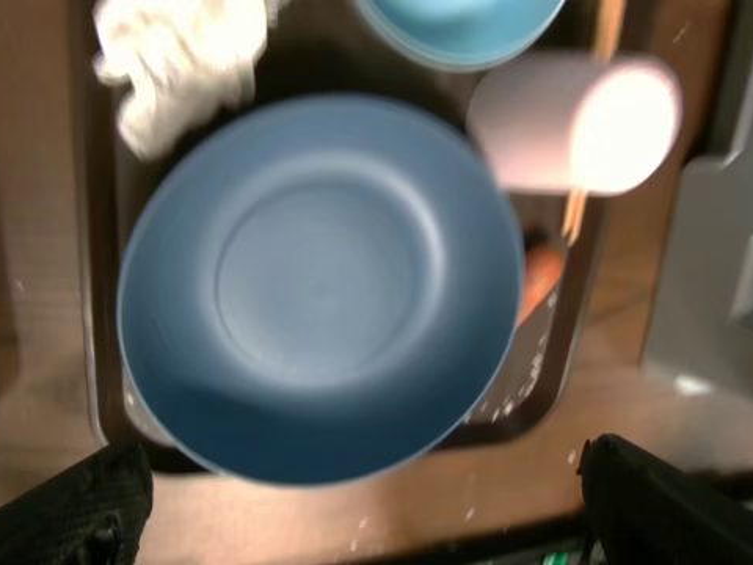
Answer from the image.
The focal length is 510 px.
The correct sideways move for the gripper to avoid the black tray near column 325, row 55 is to the right.
Carrying the black tray near column 325, row 55 to the light blue bowl near column 458, row 36 means a horizontal move to the right in the frame.
Gripper direction (vertical, image) to get away from the light blue bowl near column 458, row 36: down.
best vertical move in the frame to get closer to the black tray near column 325, row 55: up
